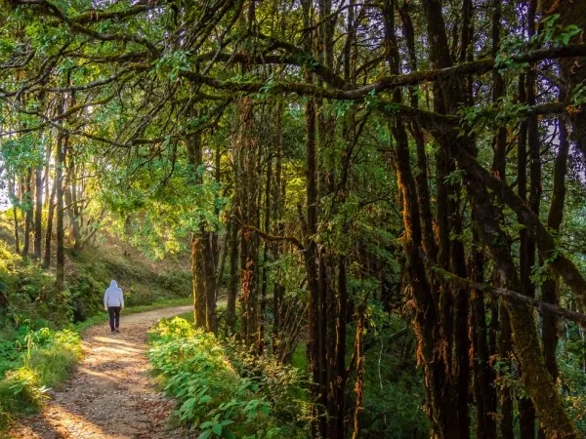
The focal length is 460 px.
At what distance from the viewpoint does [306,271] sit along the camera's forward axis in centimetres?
874

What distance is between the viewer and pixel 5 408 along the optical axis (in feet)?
20.6

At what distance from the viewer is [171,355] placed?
9.67 metres

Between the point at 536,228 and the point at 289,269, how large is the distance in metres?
6.02

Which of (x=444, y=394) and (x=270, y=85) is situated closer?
(x=270, y=85)

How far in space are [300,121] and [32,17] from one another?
22.6 ft

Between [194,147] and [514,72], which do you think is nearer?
[514,72]

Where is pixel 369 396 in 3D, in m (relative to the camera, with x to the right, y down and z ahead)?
(2.26, 5.23, 13.46)

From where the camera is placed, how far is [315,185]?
29.7 feet

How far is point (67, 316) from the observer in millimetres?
17786

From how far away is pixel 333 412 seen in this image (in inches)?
315

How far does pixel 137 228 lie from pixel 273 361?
22.1 feet

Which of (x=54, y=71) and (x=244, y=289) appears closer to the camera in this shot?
(x=54, y=71)

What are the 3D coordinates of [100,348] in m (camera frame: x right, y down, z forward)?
(-5.33, 3.58, 12.62)

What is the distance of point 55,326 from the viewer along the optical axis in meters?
16.2

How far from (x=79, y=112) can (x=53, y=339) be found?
22.8 ft

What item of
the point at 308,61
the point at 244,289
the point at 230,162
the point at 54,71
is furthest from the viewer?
the point at 230,162

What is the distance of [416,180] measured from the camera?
21.9ft

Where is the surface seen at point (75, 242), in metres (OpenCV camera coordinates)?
(-12.29, 1.30, 25.84)

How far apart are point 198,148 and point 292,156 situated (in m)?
2.51

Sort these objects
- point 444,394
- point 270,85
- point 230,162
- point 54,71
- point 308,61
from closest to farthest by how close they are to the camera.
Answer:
point 270,85 < point 308,61 < point 444,394 < point 54,71 < point 230,162

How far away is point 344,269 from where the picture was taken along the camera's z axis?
7.96 metres

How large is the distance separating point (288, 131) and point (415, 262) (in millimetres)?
7131
